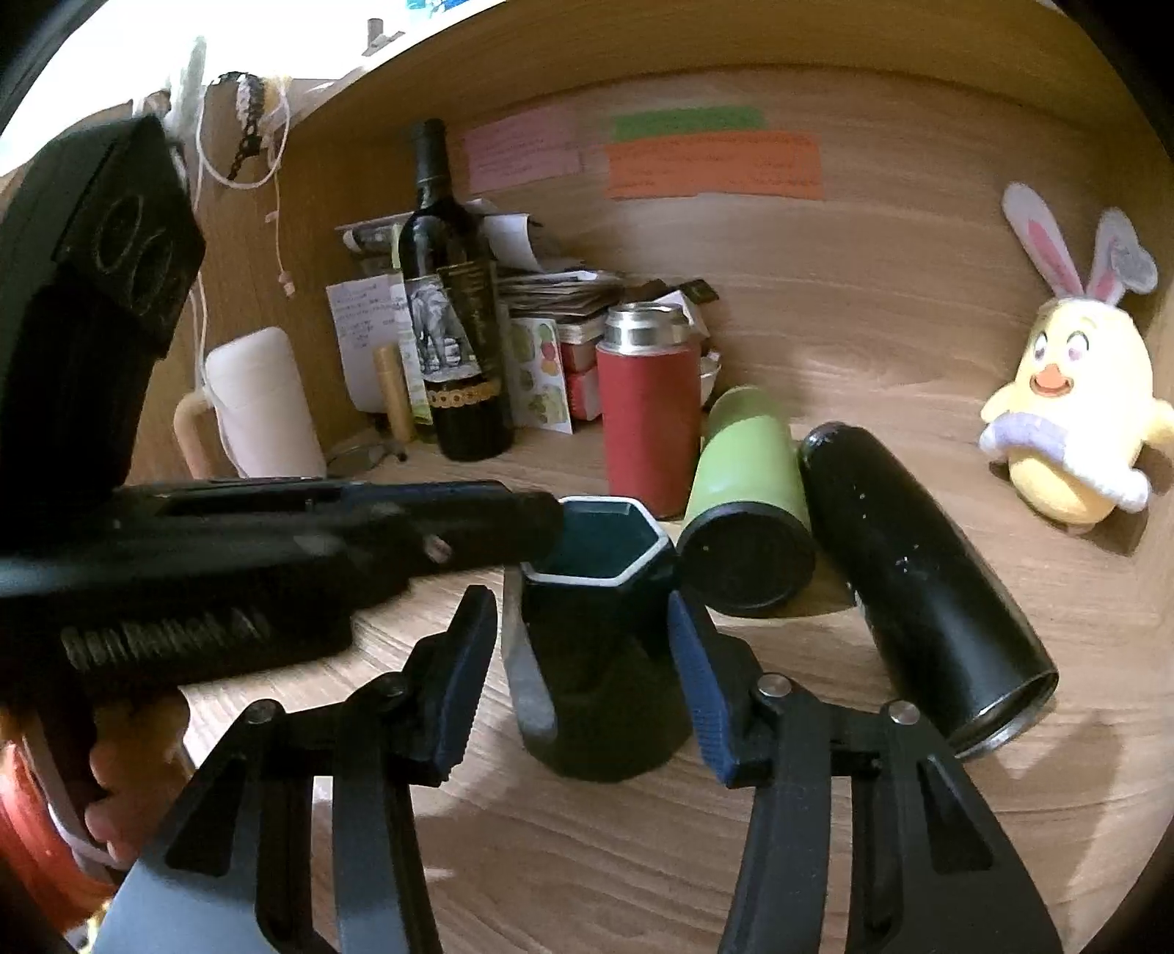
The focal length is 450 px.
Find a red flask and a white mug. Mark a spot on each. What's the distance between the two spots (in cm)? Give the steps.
Red flask: pixel (646, 412), depth ≈ 25.0 cm
White mug: pixel (257, 404), depth ≈ 28.9 cm
Gap in the image plane ≈ 29.2 cm
Depth gap = 28.9 - 25.0 = 3.9 cm
Total distance = √(gap in the image plane² + depth gap²) = √(29.2² + 3.9²) = 29.5 cm
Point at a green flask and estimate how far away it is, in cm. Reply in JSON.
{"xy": [749, 500], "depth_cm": 17.9}
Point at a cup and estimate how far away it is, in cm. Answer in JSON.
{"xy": [602, 661], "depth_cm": 11.8}
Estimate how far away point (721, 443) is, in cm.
23.8
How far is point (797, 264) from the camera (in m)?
0.341
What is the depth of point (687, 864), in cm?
10.9
